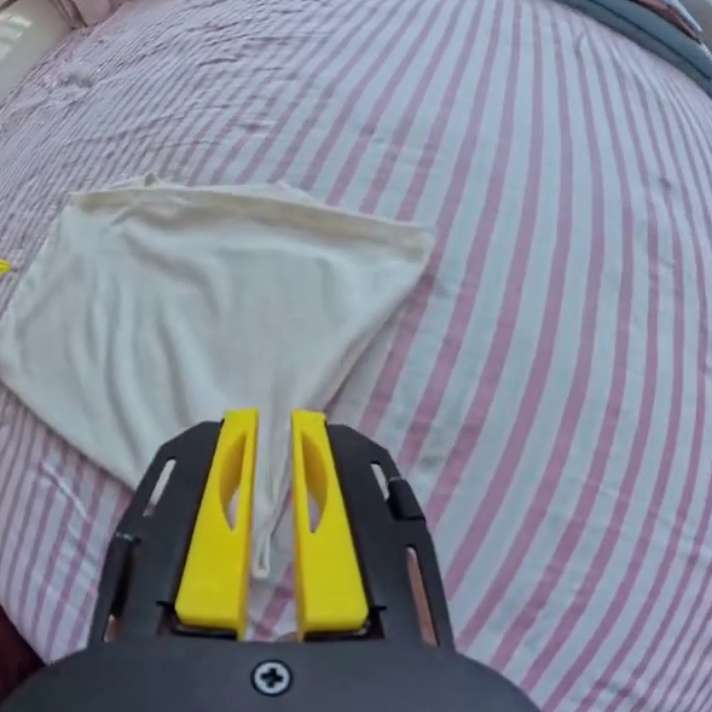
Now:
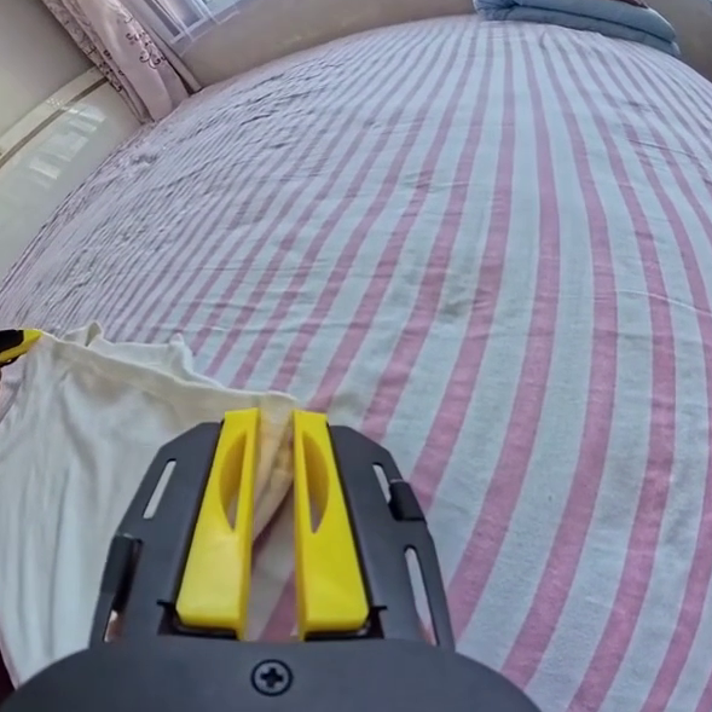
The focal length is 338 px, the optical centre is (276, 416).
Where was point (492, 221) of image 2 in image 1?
[485, 364]
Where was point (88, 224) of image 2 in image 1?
[12, 170]
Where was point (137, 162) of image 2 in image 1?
[65, 84]
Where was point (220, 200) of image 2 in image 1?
[181, 202]
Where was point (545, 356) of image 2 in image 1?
[485, 525]
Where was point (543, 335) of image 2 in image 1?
[489, 507]
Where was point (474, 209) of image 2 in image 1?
[472, 340]
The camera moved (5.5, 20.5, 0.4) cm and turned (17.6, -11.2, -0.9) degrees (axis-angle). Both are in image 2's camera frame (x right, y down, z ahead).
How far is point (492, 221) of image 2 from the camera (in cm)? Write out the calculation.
In image 1: (485, 364)
Lens distortion: too large to triangulate
Estimated depth ≈ 23.2 cm
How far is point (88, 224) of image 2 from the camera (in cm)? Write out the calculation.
In image 1: (12, 170)
Lens distortion: too large to triangulate
Estimated depth ≈ 105.0 cm
